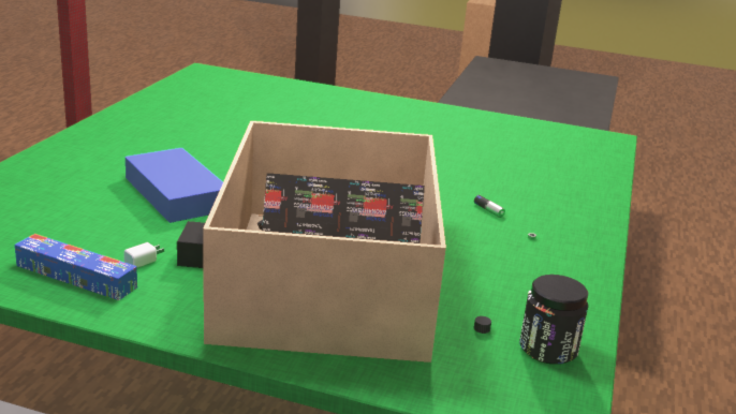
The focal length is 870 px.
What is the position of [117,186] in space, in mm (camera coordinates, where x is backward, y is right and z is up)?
(-1569, -453, 38)

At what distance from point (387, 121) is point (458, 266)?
67.6 cm

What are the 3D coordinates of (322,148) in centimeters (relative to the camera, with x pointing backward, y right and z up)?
(-144.7, -7.6, 9.7)

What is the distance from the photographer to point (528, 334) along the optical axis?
3.819ft

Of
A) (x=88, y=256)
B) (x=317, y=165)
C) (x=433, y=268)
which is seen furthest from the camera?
(x=317, y=165)

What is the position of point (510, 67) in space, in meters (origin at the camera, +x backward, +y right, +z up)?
(-2.843, 0.461, 0.455)

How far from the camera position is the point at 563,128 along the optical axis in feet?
6.710

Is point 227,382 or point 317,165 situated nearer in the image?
point 227,382

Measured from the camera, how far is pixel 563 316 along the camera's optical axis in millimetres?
1127

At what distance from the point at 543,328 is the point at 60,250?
0.695 meters

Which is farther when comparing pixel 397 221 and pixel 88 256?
pixel 88 256

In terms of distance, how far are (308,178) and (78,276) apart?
37.6 centimetres

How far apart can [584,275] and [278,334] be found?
53.4cm

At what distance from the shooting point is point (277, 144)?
1445 millimetres

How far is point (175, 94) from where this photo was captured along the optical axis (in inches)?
80.94

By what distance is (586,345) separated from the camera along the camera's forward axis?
1.212 meters

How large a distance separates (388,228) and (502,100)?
1.462 metres

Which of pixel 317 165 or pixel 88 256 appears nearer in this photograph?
pixel 88 256

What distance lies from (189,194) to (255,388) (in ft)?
1.507

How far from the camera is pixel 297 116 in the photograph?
1982 mm

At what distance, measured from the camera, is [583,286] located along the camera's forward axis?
1.160 metres

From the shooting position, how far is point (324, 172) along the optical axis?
146.5cm

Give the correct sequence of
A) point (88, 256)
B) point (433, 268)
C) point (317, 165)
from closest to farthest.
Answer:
point (433, 268), point (88, 256), point (317, 165)
